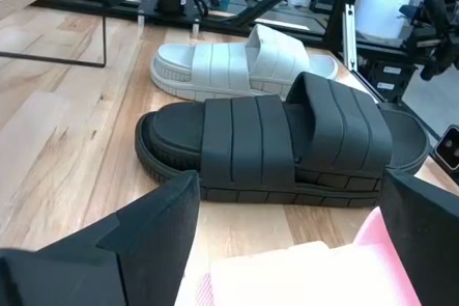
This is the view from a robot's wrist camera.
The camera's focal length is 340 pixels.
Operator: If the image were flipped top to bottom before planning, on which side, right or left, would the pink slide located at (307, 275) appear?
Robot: Right
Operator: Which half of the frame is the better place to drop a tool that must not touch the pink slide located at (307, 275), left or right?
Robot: Left
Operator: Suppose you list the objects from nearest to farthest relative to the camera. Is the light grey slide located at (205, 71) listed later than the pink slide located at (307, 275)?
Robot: Yes
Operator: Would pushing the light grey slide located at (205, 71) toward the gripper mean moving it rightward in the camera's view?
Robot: Yes
